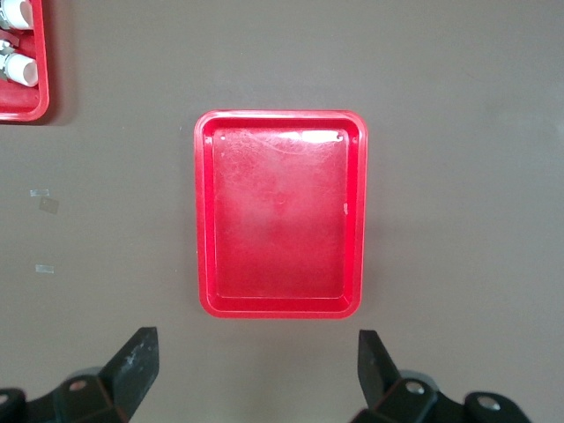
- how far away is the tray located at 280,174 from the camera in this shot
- 0.556 m.
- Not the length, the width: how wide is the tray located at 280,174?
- 0.265 m.
